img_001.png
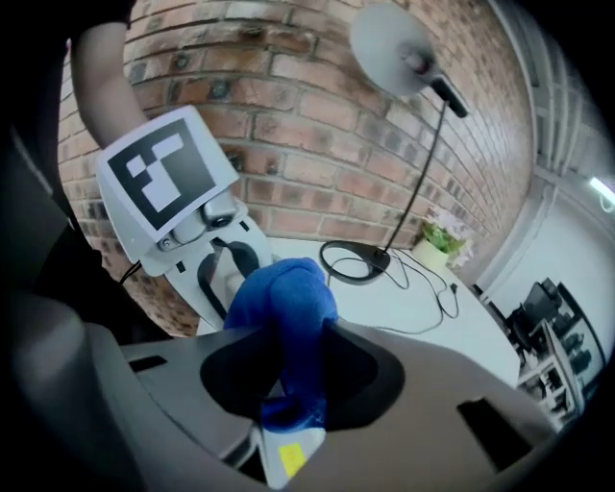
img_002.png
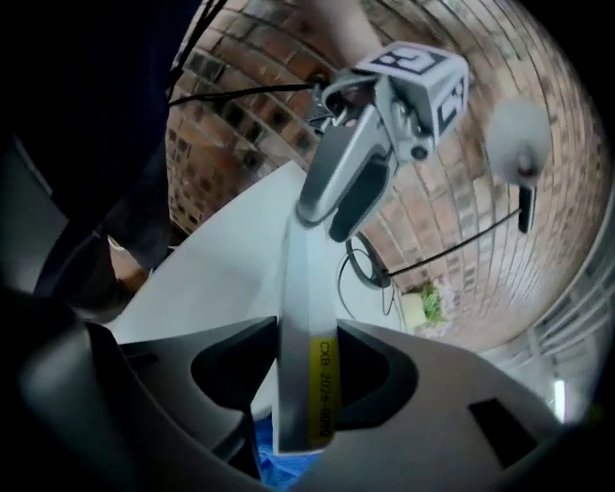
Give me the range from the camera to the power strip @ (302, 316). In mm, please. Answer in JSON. {"result_mm": 81}
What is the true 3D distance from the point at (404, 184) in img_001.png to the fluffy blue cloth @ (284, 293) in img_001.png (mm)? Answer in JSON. {"result_mm": 423}
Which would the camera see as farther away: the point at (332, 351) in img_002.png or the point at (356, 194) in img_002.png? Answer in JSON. {"result": "point at (356, 194) in img_002.png"}
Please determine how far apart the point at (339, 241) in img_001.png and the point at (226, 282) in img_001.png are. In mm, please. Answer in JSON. {"result_mm": 283}
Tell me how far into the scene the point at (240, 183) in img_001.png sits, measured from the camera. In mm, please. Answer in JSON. {"result_mm": 263}
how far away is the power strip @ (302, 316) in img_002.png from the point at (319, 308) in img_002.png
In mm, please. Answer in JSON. {"result_mm": 12}
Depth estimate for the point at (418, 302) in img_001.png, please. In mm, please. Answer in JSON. {"result_mm": 270}
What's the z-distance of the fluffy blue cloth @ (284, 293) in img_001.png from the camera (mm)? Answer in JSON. {"result_mm": 95}
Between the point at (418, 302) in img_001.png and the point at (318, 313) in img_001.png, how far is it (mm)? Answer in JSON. {"result_mm": 319}
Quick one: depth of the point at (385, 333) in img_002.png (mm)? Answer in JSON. {"result_mm": 65}
